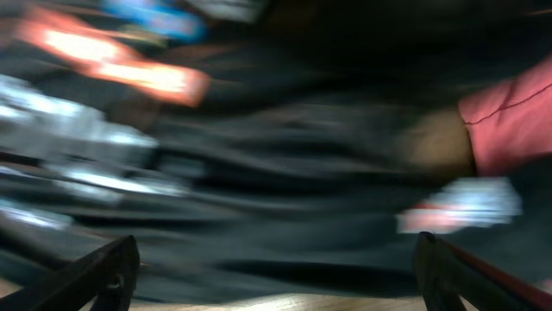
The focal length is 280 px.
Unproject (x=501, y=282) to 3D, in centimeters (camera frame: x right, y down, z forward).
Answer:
(5.3, 3.0, 6.5)

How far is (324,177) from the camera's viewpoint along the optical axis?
0.204 metres

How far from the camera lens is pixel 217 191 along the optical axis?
0.687ft

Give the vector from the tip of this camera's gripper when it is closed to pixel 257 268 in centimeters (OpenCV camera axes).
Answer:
(-1.3, 5.6, 12.8)

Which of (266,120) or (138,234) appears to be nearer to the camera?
(266,120)

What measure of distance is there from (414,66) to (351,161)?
0.247 feet

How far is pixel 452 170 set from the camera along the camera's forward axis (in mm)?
200

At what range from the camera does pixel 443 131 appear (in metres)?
0.194

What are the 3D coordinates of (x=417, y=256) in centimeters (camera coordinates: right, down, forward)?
(4.8, 3.4, 9.3)

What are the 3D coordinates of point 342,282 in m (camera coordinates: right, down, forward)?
(0.055, 0.103, 0.223)

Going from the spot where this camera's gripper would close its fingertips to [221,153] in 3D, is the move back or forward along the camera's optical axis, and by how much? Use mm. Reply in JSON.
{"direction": "forward", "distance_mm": 108}

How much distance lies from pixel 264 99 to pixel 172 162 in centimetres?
8.2

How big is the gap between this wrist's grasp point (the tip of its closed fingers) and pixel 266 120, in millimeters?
117

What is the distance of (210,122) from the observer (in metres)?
0.198

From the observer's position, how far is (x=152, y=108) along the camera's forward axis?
197 millimetres

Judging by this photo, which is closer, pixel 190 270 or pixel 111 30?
pixel 111 30

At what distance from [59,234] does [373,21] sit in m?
0.283

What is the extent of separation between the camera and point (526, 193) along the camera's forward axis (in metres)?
0.194

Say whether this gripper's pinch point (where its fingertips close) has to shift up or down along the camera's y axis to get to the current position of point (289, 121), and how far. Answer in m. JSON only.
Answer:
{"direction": "up", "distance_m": 0.058}

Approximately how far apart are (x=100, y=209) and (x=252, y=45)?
0.556 feet

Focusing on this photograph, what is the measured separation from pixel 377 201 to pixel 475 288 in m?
0.144

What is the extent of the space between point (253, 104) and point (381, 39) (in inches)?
3.72

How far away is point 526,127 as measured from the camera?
0.181 m

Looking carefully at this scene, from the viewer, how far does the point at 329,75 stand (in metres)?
0.188

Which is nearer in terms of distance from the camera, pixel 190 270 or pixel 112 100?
pixel 112 100
